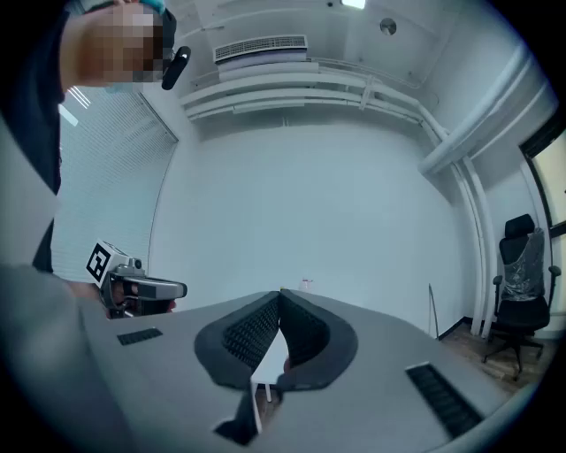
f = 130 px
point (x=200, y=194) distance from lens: 117 cm.
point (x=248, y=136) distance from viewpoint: 134 cm.
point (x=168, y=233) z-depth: 95 cm.
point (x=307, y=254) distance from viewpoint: 99 cm.
